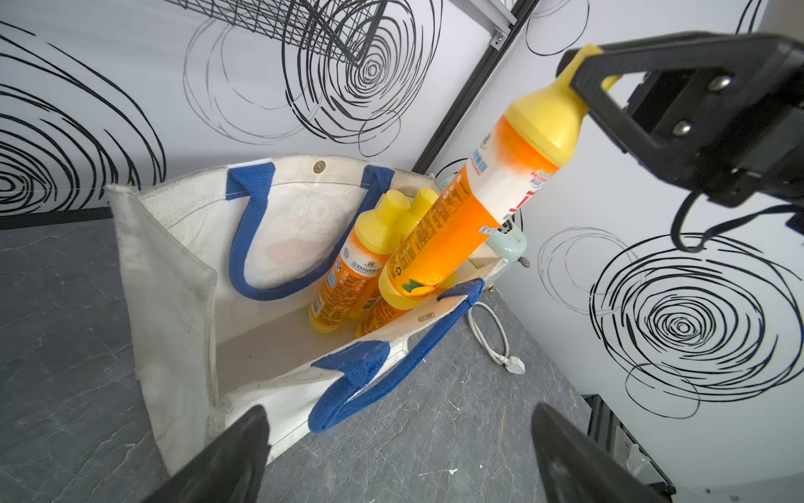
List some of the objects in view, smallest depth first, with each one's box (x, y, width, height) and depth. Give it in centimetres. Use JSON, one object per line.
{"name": "white canvas bag", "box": [108, 156, 397, 318], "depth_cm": 26.0}
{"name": "white power plug", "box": [466, 302, 59, 73], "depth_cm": 57.3}

